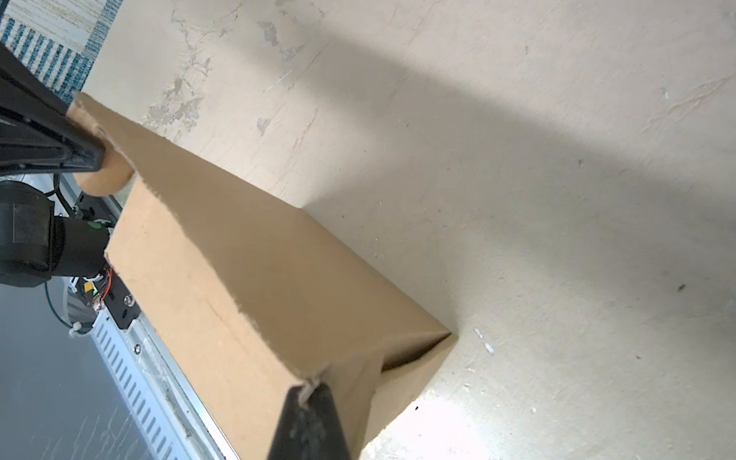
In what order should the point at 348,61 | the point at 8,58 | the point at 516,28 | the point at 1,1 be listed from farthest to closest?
the point at 1,1
the point at 348,61
the point at 516,28
the point at 8,58

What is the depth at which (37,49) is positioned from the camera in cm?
49.2

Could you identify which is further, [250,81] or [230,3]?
[230,3]

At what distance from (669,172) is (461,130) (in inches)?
4.44

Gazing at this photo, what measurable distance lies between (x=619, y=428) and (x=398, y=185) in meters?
0.18

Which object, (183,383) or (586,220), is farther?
(183,383)

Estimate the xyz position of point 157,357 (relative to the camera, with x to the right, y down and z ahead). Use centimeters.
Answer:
(-21.7, 12.2, 36.8)

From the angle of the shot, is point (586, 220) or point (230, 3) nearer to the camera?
point (586, 220)

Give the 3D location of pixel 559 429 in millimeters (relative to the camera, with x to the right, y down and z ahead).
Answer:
(103, 102, 240)

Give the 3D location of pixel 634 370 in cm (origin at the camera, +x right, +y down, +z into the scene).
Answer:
(13.7, 6.8, 23.1)

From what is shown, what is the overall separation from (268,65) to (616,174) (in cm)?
29.6

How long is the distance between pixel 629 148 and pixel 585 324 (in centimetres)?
9.7

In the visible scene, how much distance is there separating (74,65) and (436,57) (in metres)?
0.61

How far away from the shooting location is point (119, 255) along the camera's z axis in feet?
0.49

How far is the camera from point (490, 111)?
27.1 centimetres

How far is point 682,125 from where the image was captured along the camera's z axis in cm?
23.3

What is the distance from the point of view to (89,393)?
40.3cm

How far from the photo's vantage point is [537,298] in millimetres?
250

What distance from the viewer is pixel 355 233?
0.986ft

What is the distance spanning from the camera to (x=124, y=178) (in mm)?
169

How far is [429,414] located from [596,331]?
10.9 cm

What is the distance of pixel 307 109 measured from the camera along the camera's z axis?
332 mm

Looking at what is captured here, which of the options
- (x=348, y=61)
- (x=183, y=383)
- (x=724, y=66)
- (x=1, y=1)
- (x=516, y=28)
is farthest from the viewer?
(x=1, y=1)
